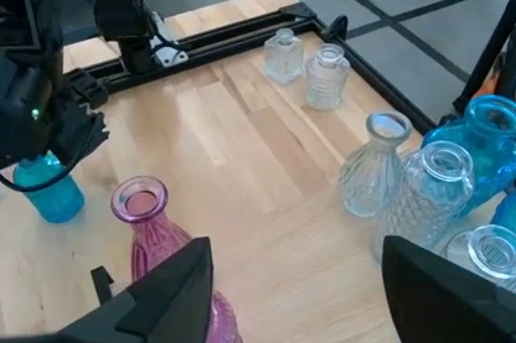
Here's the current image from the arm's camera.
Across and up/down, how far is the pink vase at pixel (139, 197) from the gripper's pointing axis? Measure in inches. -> The gripper should go 3.5 inches to the left and 1.5 inches down.
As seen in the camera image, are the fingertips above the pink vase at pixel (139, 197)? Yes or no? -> No.
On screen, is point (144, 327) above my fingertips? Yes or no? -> No.
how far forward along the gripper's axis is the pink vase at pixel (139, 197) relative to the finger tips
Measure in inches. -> About 5.4 inches along the axis.
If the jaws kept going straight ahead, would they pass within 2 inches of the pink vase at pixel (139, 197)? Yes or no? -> no
